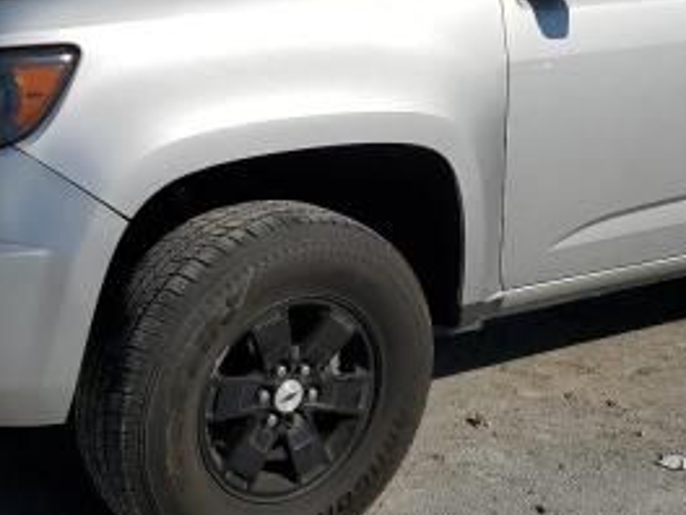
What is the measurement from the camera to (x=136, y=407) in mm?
2771

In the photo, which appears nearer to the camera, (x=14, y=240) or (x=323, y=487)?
(x=14, y=240)

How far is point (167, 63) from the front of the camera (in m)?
2.71

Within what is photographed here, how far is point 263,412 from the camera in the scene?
3009mm

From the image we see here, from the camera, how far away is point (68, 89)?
2618 millimetres

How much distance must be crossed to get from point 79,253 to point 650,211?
5.53 ft

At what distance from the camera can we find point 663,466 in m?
3.73

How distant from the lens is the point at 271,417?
3026 mm

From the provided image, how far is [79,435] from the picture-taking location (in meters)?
2.88

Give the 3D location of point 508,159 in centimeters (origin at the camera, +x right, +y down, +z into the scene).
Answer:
(41, -24, 327)

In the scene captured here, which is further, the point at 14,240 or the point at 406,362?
the point at 406,362

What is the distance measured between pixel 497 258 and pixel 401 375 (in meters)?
0.42

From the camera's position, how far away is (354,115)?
2964 millimetres

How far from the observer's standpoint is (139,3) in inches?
107

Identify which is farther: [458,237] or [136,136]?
[458,237]

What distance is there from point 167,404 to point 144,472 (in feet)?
0.49

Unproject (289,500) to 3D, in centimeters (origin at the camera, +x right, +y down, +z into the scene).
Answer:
(-12, 55, 308)

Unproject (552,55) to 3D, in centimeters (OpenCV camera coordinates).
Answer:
(52, -50, 329)

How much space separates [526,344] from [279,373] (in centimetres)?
185

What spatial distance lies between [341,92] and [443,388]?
1560 millimetres

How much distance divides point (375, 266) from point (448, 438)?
40.4 inches
